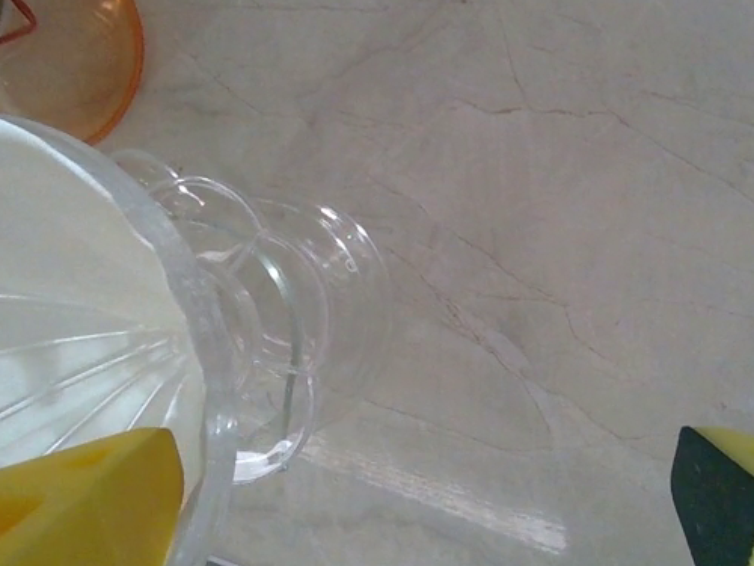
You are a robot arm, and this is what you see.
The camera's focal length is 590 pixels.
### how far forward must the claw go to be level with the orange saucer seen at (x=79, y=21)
23.6 centimetres

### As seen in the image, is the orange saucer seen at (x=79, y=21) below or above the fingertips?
above

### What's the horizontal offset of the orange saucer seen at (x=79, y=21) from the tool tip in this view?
left: 16.9 centimetres

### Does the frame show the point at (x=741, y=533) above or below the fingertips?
below

